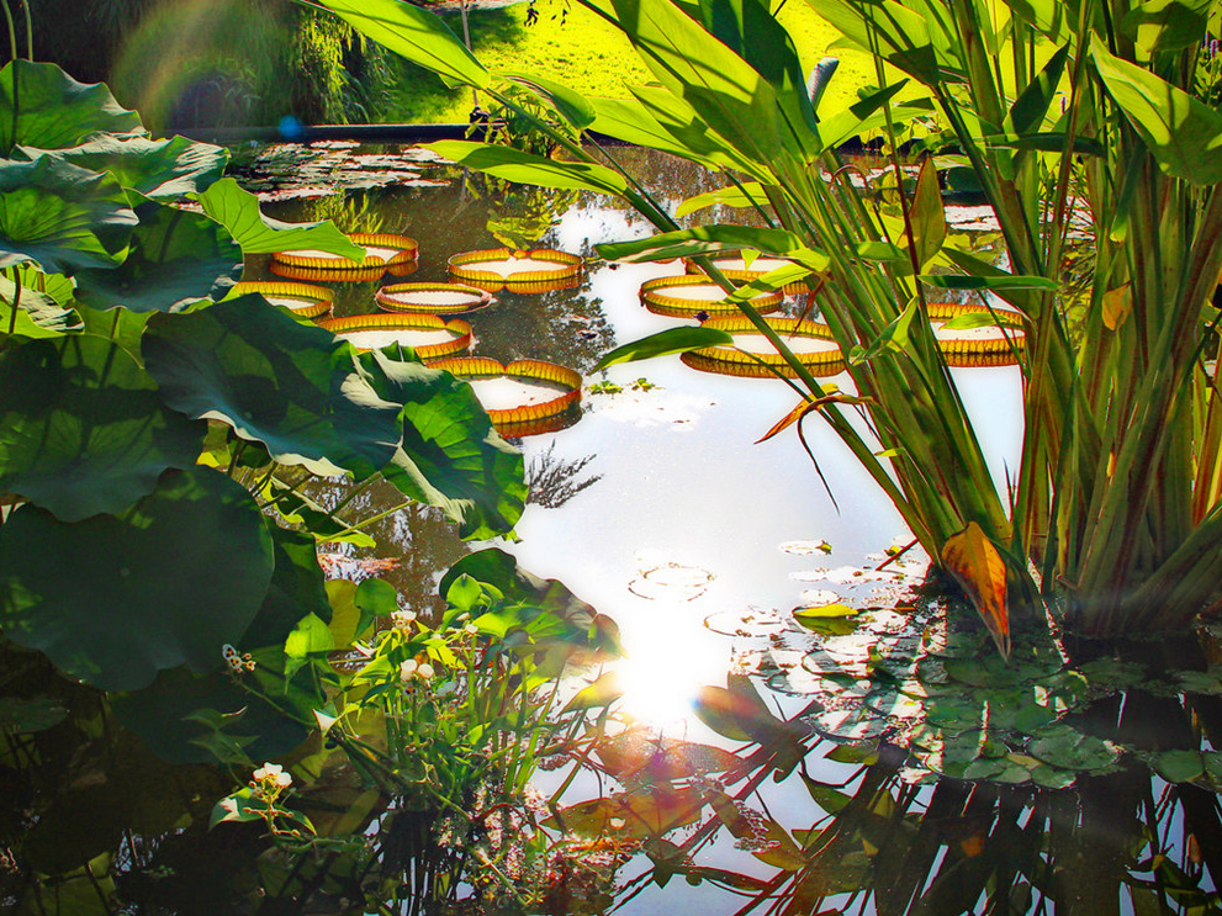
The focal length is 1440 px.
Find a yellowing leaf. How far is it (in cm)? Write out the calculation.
Pixel: (979, 578)
Opposite edges: (962, 533), (1005, 655)
Span in the image = sqrt((1005 - 962)**2 + (655 - 533)**2) = 129 px
Actual span ~ 28.2 cm
Depth = focal length * actual span / span in the image = 1440 * 28.2 / 129 = 314.8 cm
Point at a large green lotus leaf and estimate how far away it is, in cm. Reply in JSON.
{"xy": [135, 581], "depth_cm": 260.0}
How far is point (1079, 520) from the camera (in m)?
3.303
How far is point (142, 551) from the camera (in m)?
2.625
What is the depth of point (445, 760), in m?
2.692
